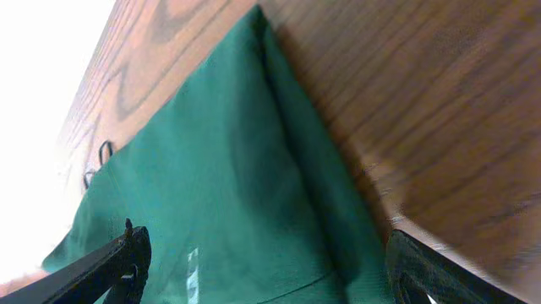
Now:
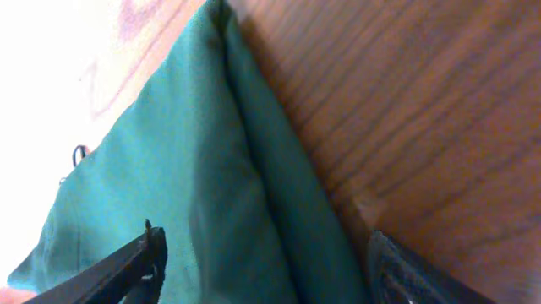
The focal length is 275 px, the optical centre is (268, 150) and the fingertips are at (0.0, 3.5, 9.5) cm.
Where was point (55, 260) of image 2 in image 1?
[90, 245]
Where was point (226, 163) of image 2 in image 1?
[268, 152]
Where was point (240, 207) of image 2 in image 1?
[281, 189]
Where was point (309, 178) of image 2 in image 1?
[339, 166]
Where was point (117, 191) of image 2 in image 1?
[150, 183]
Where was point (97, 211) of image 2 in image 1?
[129, 202]
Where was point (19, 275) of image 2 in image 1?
[55, 260]
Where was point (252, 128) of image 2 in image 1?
[289, 125]
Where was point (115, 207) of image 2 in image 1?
[148, 197]
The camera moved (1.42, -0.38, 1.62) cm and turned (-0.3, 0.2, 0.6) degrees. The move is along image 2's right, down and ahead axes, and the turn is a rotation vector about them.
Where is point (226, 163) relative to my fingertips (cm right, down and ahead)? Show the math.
Match in image 1: (268, 152)
Lens distortion: small
Without the rotation = (268, 152) rotated by (0.3, -0.2, -0.6) degrees = (267, 151)
Parallax in x = 267 - 226 = 41 px
Pixels from centre = 267 - 268 = -1 px
Depth = (focal length * move right - pixels from centre * move ahead) / parallax = (275 * 1.42 - (-1) * 1.62) / 41 = (390.5 - (-1.62)) / 41 = 392.12 / 41 = 9.6 cm
Right of the camera = (x - centre x) * depth / focal length = (226 - 268) * 9.6 / 275 = -1.5 cm
Down from the camera = (y - centre y) * depth / focal length = (163 - 150) * 9.6 / 275 = 0.5 cm
From the fingertips = (right, down, depth) - fingertips = (-1.5, 0.5, 9.6) - (0.0, 3.5, 9.5) = (-1.5, -3.0, 0.1) cm
Between the fingers? no
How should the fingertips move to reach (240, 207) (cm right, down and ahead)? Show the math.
Match in image 1: (281, 189)
Lens distortion: small
Without the rotation = (281, 189) rotated by (0.3, -0.2, -0.6) degrees = (280, 187)
Parallax in x = 280 - 240 = 40 px
Pixels from centre = 280 - 268 = 12 px
Depth = (focal length * move right - pixels from centre * move ahead) / parallax = (275 * 1.42 - 12 * 1.62) / 40 = (390.5 - 19.44) / 40 = 371.06 / 40 = 9.3 cm
Right of the camera = (x - centre x) * depth / focal length = (240 - 268) * 9.3 / 275 = -0.9 cm
Down from the camera = (y - centre y) * depth / focal length = (207 - 150) * 9.3 / 275 = 1.9 cm
From the fingertips = (right, down, depth) - fingertips = (-0.9, 1.9, 9.3) - (0.0, 3.5, 9.5) = (-0.9, -1.6, -0.2) cm
Between the fingers? maybe
